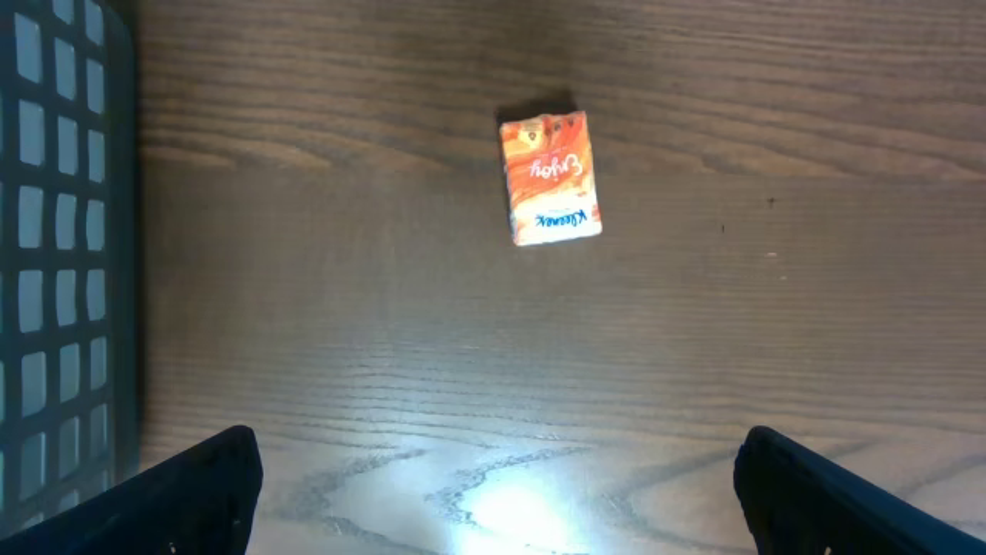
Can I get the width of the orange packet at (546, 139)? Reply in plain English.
To fit around the orange packet at (546, 139), the fingers should spread 5 cm.

